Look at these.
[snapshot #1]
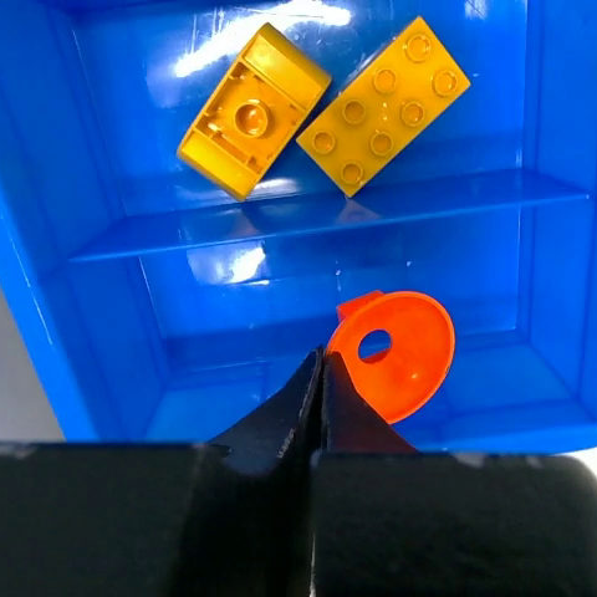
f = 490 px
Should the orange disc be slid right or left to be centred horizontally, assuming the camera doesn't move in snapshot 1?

Left.

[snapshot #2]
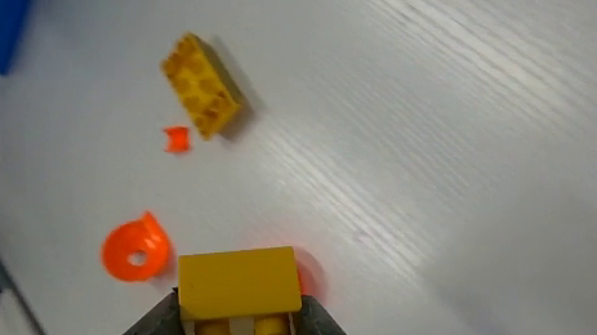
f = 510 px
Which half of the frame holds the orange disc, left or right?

Left.

